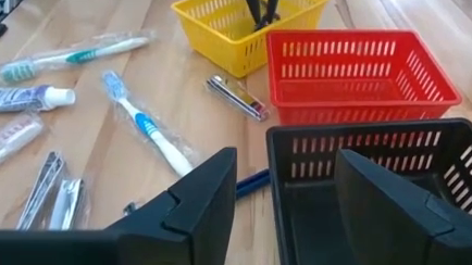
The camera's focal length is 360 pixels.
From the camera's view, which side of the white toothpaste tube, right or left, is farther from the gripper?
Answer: Left.
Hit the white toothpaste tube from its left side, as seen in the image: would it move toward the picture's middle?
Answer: Yes.
